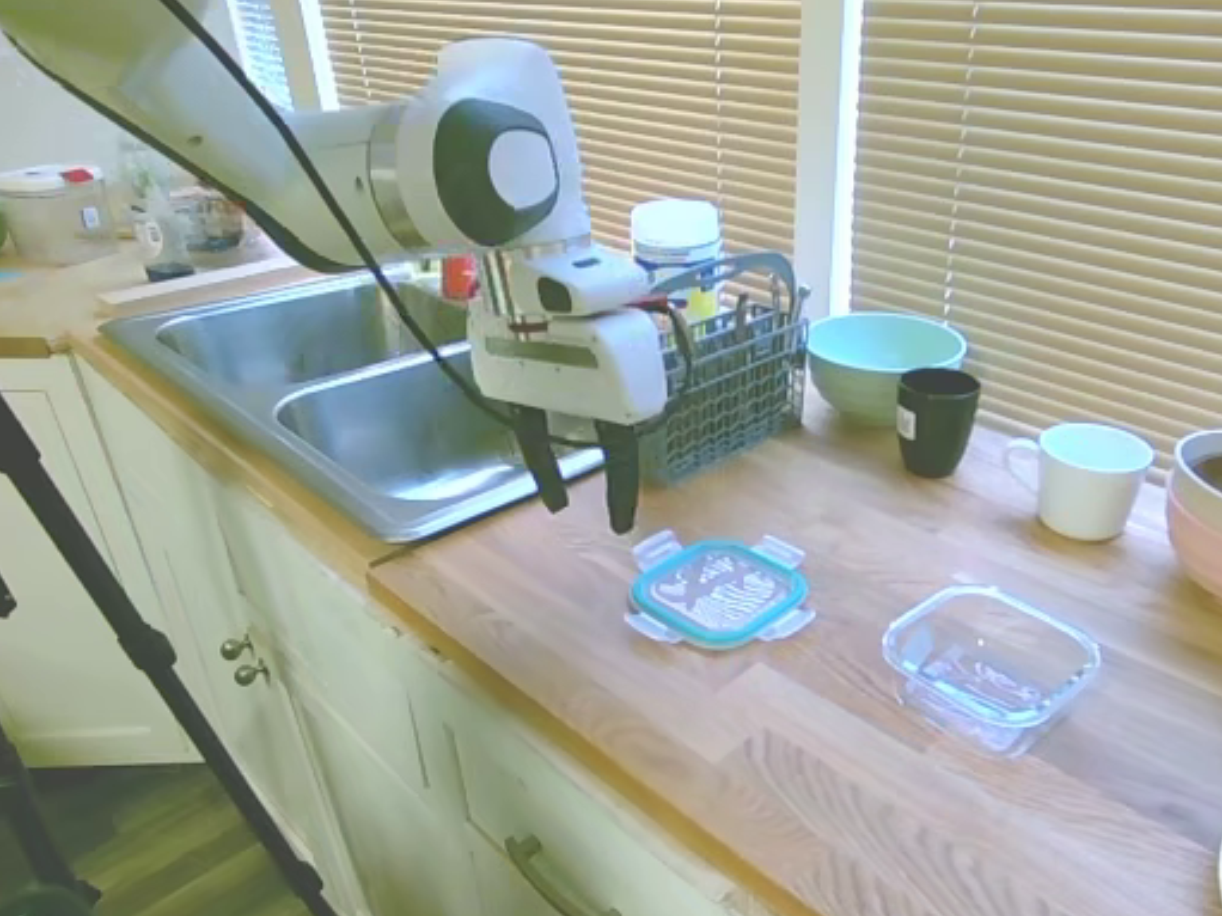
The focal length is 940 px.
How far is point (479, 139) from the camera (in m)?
0.542
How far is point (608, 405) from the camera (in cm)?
66.4
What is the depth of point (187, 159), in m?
0.517
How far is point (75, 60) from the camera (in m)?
0.397
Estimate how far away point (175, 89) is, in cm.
48.1
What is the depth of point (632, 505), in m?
0.732
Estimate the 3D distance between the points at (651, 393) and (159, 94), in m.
0.321
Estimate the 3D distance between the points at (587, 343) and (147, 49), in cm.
31.2
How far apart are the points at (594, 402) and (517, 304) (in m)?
0.085
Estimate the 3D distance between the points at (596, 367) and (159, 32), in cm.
32.1
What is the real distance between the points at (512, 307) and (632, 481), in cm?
15.6
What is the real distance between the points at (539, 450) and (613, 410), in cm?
13.1
